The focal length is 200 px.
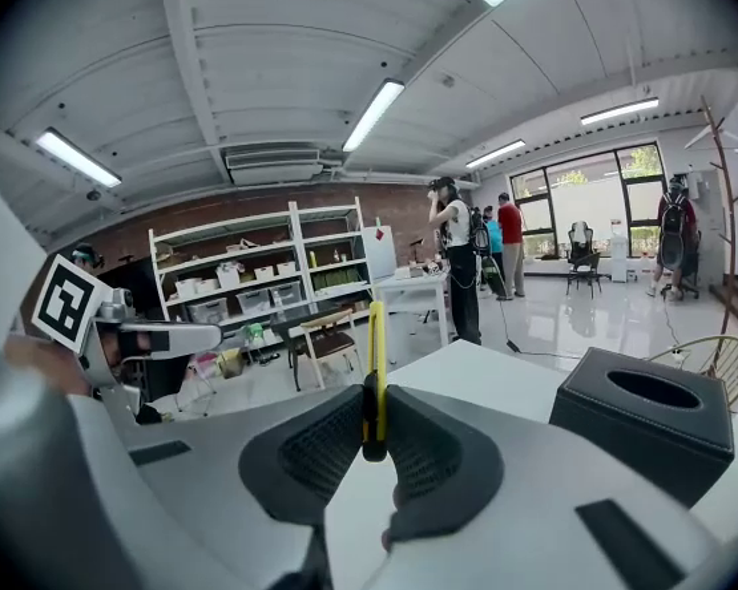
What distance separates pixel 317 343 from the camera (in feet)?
5.398

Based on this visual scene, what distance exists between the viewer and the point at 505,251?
2.786 metres

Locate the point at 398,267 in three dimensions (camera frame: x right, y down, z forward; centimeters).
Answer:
(59.9, -56.1, 406.6)

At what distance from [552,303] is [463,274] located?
79.80 inches

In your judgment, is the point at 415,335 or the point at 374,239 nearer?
the point at 415,335

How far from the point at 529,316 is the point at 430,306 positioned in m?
1.656

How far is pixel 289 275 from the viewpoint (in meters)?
2.660

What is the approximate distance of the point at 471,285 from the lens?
5.233 ft

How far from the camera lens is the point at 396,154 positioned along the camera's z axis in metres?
3.284

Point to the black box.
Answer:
(642, 415)

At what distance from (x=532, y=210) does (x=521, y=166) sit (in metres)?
1.109

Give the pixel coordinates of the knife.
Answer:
(374, 356)

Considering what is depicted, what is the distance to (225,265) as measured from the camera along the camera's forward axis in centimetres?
231.3

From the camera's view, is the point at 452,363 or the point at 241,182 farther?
the point at 241,182

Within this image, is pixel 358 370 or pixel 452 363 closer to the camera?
pixel 452 363

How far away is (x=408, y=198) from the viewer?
13.337ft

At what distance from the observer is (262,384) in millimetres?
1860

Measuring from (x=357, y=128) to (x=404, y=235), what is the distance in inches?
97.85

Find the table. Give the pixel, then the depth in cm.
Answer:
[483, 362], 39.2 cm

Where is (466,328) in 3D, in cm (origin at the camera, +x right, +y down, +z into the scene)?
(88.7, 31.5, 171.4)
